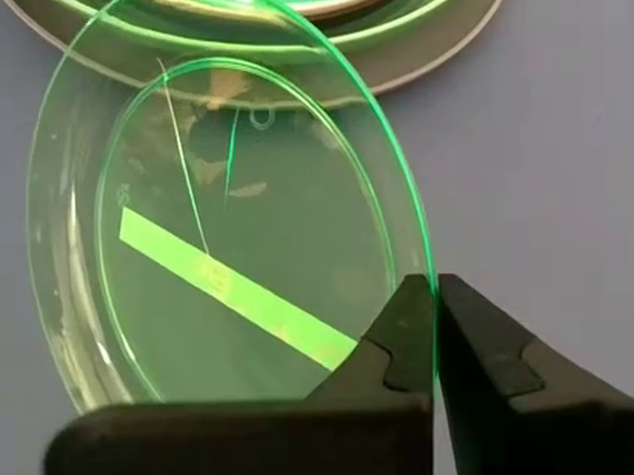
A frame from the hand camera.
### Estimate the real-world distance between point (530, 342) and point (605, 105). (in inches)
~8.7 in

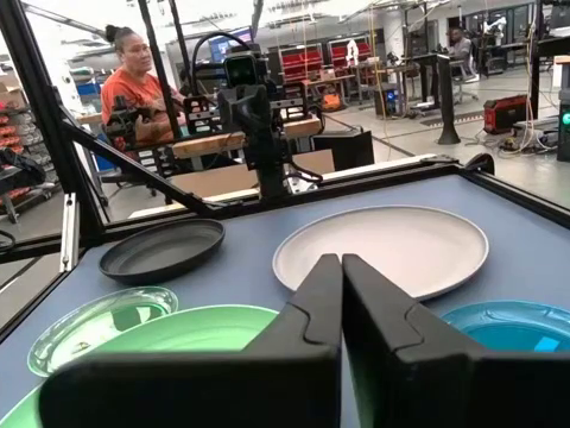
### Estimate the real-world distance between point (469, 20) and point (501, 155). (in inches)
~76.5 in

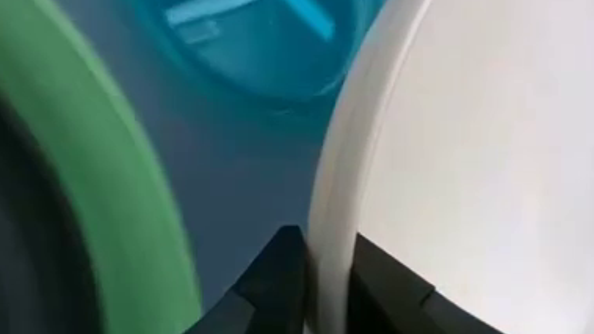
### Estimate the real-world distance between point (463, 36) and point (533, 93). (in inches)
~1.6 in

